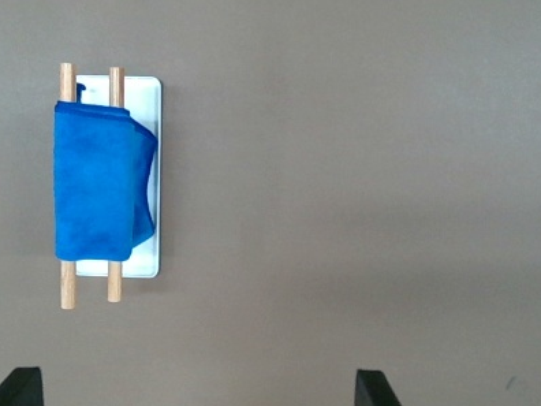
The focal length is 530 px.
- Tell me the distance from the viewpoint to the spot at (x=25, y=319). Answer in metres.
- 0.639 m
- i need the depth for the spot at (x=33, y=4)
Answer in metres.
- 0.602 m
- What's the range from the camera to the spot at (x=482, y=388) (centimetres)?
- 68.3 cm
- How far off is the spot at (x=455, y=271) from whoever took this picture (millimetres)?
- 665 mm
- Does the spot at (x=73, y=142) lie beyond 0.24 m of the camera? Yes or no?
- Yes
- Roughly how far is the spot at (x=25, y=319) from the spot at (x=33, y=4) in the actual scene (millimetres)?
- 382 mm
